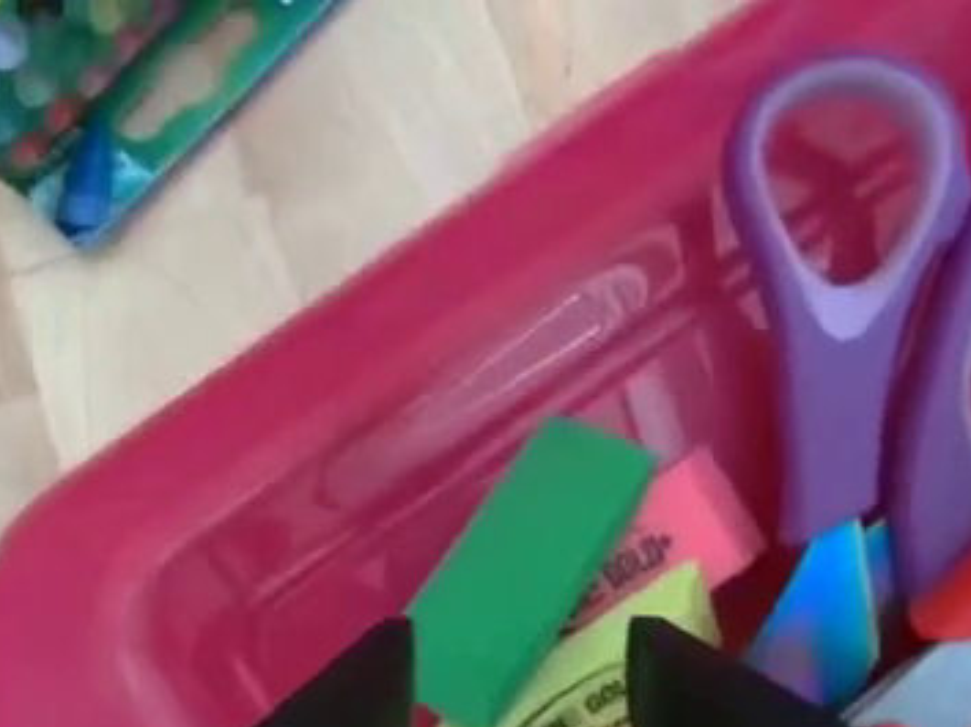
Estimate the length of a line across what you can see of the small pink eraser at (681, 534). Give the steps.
Actual size: about 3.0 cm
Endpoints: (578, 603), (738, 497)
Size in the image = sqrt((738 - 578)^2 + (603 - 497)^2) = 192 px
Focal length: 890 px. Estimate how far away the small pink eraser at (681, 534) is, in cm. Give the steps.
Distance from the camera = focal length * actual size / size in the image = 890 * 3.0 / 192 = 13.9 cm
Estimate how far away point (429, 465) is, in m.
0.147
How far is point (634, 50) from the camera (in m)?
0.151
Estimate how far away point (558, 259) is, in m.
0.145
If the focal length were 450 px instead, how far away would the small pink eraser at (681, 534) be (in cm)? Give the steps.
Distance from the camera = focal length * actual size / size in the image = 450 * 3.0 / 192 = 7.0 cm
